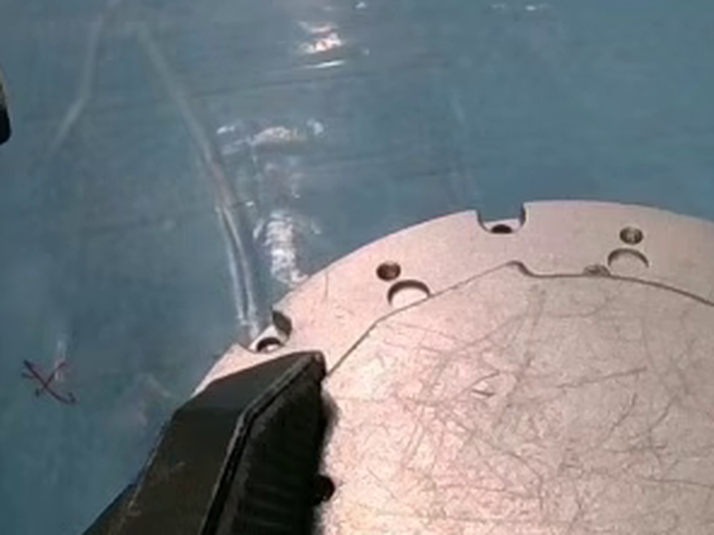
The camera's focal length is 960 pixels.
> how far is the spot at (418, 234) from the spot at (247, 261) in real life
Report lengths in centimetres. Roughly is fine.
7 cm.
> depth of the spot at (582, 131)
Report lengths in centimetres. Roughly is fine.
20 cm.
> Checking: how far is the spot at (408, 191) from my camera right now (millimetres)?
193 mm.
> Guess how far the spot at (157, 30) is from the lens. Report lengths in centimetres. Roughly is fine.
24 cm.
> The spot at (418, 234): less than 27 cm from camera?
Yep.
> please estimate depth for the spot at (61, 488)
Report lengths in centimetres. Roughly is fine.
15 cm.
